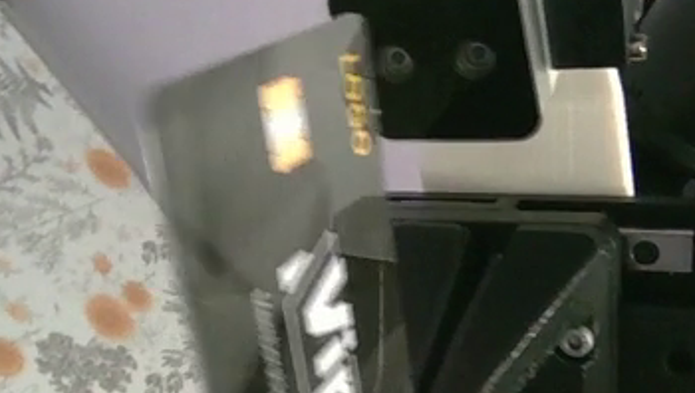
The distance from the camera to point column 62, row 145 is 76 centimetres.
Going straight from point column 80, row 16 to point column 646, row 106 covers 74 centimetres.
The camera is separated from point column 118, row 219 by 75 centimetres.
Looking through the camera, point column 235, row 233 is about 10 centimetres away.
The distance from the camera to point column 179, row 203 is 9 centimetres.
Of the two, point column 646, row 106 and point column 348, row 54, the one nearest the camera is point column 348, row 54.
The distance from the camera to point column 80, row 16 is 88 centimetres.
